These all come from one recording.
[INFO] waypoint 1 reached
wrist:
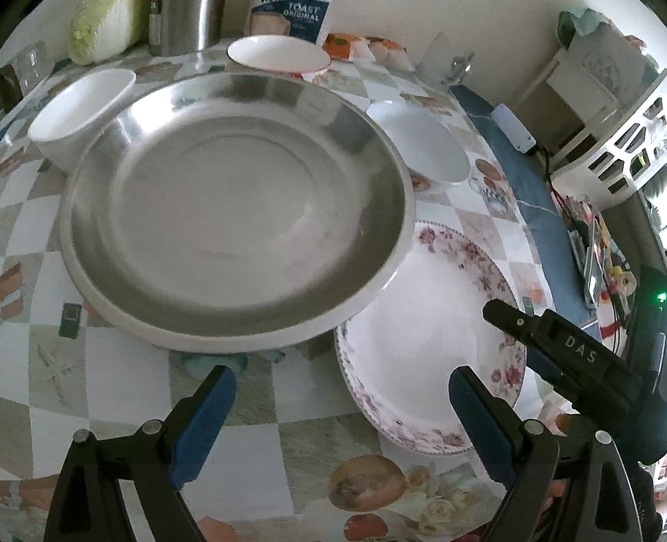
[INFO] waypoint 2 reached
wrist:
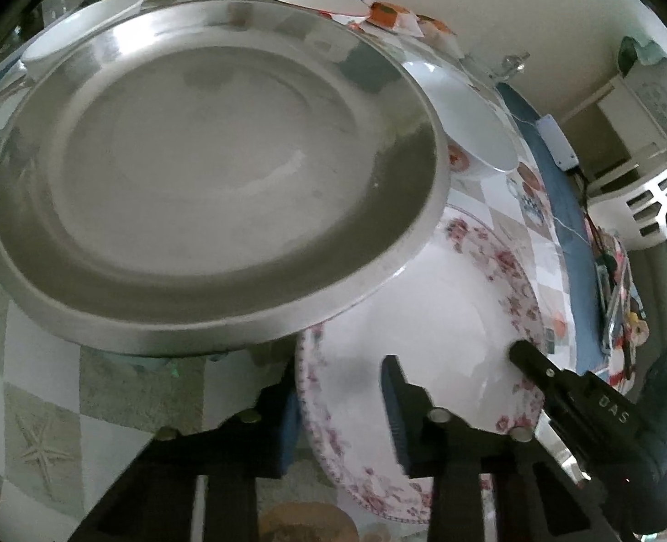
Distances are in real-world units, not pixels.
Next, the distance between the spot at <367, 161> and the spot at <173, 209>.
about 0.103m
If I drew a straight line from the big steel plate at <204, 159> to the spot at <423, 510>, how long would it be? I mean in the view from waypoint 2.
about 0.204m
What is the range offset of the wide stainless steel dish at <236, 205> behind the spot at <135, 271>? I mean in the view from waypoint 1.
about 0.041m
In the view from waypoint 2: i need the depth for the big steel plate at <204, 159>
about 0.114m
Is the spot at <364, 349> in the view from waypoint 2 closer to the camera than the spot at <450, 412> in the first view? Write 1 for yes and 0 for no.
1
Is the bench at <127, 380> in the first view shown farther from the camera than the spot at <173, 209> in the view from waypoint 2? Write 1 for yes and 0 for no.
1
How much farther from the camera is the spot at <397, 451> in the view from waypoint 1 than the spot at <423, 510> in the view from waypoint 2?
0.064m
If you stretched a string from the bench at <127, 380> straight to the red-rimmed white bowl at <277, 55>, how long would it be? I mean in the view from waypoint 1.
about 0.358m
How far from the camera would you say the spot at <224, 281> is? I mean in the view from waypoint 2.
about 0.098m
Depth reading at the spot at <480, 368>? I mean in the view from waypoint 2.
about 0.159m
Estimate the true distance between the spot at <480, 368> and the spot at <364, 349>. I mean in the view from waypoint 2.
about 0.089m
